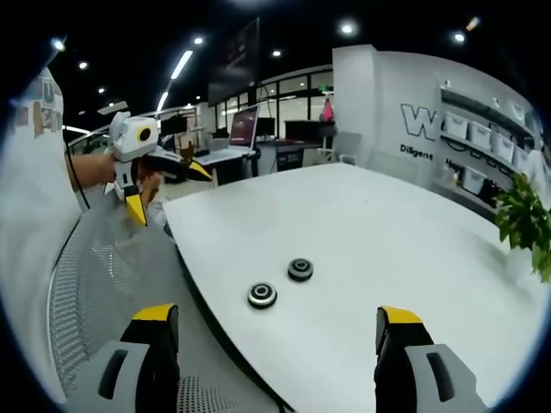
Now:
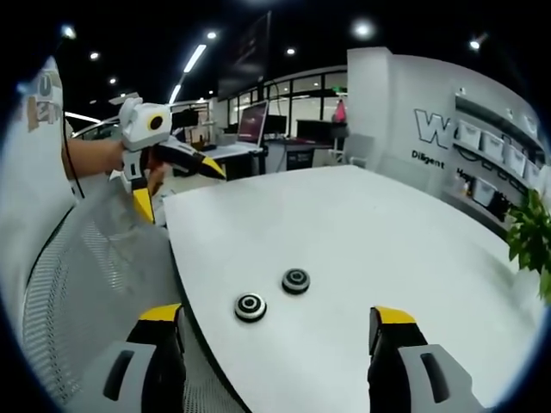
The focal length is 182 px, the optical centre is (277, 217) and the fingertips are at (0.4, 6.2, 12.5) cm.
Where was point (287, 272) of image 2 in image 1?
[291, 261]
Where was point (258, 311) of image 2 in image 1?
[270, 298]
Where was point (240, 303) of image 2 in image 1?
[253, 291]
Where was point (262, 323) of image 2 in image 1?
[273, 309]
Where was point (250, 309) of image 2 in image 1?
[263, 296]
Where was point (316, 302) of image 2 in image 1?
[321, 288]
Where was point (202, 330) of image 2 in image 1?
[218, 320]
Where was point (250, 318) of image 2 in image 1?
[263, 305]
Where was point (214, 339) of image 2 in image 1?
[231, 326]
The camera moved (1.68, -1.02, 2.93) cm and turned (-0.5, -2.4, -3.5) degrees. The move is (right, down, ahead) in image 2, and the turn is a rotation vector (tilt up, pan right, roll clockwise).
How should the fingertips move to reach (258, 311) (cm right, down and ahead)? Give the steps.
Match in image 1: (270, 298)
Lens distortion: too large to triangulate
Estimated depth ≈ 21.0 cm
Right of the camera ≈ -2.5 cm
Down from the camera ≈ 12.1 cm
From the fingertips = (right, down, depth) − fingertips = (-2.5, 12.1, 21.0) − (0.4, 6.2, 12.5) = (-2.9, 5.9, 8.5) cm
Would the fingertips close on that exact spot? no
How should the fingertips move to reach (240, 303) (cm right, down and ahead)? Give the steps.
Match in image 1: (253, 291)
Lens distortion: too large to triangulate
Estimated depth ≈ 21.9 cm
Right of the camera ≈ -4.9 cm
Down from the camera ≈ 11.4 cm
From the fingertips = (right, down, depth) − fingertips = (-4.9, 11.4, 21.9) − (0.4, 6.2, 12.5) = (-5.3, 5.2, 9.4) cm
Would the fingertips close on that exact spot? no
